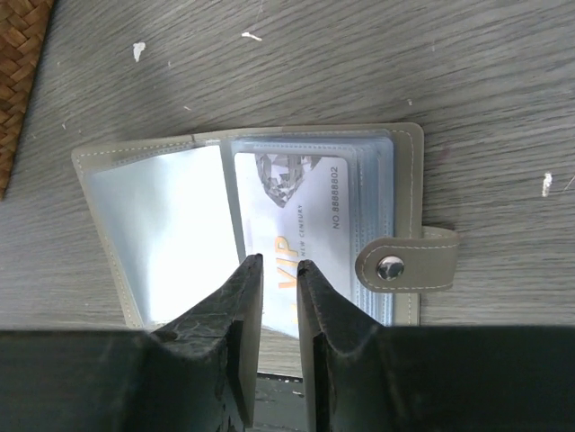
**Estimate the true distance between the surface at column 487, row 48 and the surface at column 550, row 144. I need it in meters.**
0.038m

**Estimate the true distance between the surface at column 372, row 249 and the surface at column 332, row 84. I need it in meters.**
0.066m

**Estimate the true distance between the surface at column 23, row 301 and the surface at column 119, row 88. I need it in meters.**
0.257m

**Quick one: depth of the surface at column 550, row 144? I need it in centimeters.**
12.6cm

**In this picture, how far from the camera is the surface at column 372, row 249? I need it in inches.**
5.3in

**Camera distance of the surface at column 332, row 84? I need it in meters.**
0.152m

